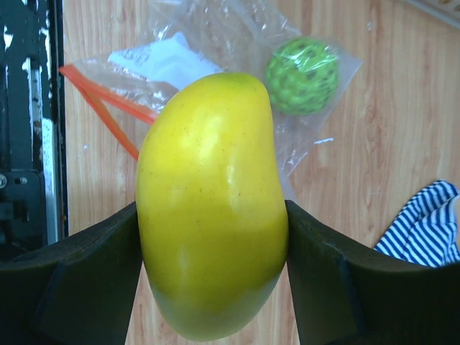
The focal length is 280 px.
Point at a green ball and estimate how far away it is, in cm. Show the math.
Pixel: (302, 68)
Edges: (302, 37), (302, 115)
Apparent span = 115 - 37 = 78 px
Real span ≈ 7.4 cm
Distance = focal length × real span / apparent span = 280 × 7.4 / 78 = 26.6 cm
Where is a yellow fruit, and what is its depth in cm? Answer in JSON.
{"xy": [213, 215], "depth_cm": 9.9}
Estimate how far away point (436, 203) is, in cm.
37.0
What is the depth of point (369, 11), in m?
0.347
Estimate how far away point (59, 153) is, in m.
0.289
